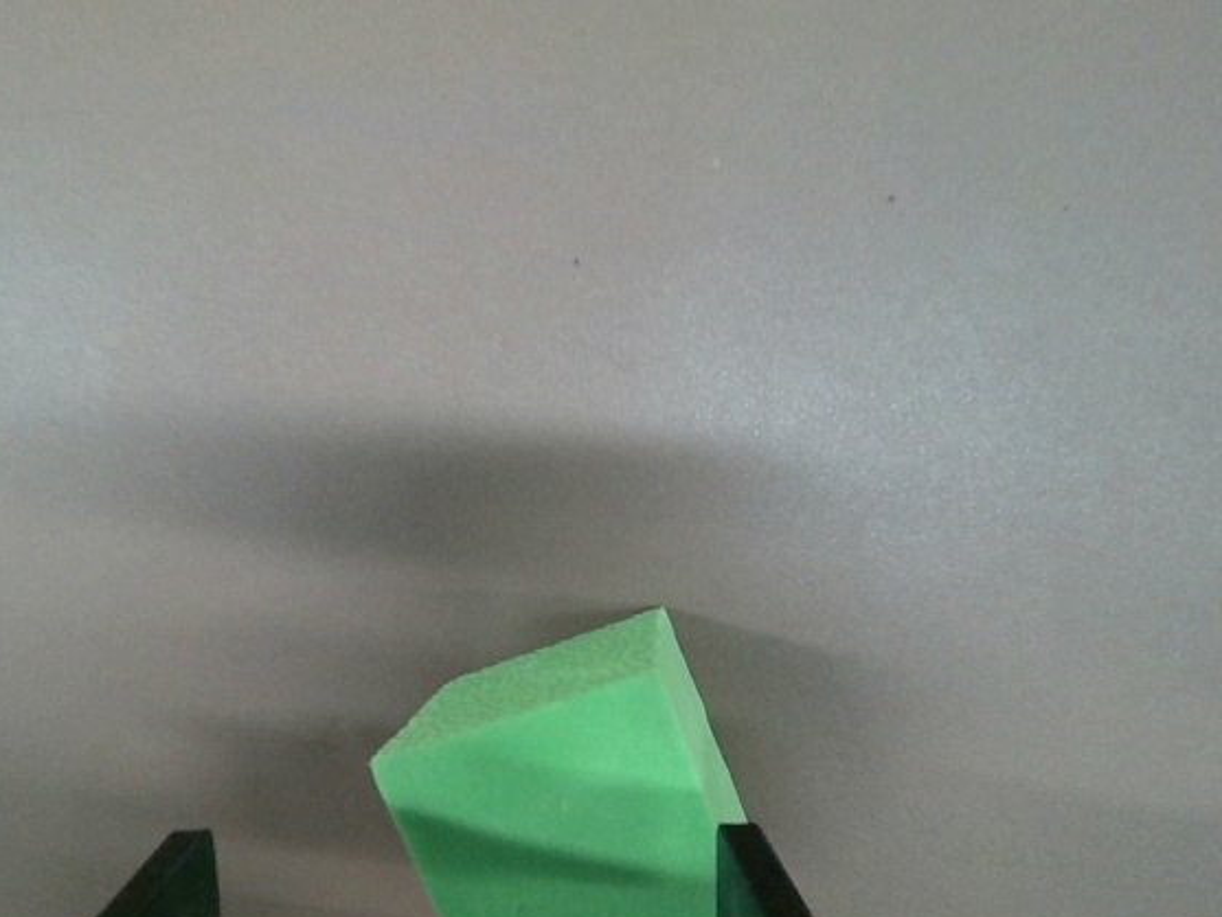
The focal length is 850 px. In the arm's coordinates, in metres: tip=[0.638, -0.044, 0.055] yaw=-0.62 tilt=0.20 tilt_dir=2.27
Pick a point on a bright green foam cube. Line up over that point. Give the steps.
Bright green foam cube: at (556, 788)
Going straight down, the gripper lands at: (469, 838)
Gap right in the image: about 0.018 m
Gap up in the image: about 0.014 m
Image right, in the arm's axes = (cos(yaw), sin(yaw)) = (cos(-0.62), sin(-0.62)) = (0.814, -0.581)
Image up, in the arm's axes = (-sin(yaw), cos(yaw)) = (0.581, 0.814)
Move = gap right * image right + gap up * image up = 0.018 * (0.814, -0.581) + 0.014 * (0.581, 0.814) = (0.023, 0.001) m
Goal = tip + move = (0.638, -0.044) + (0.023, 0.001) = (0.661, -0.043) m
Distance to move = sqrt(0.023^2 + 0.001^2) = 0.023 m
Lined up already (within 0.02 m)? 0.023 >= 0.02, so no
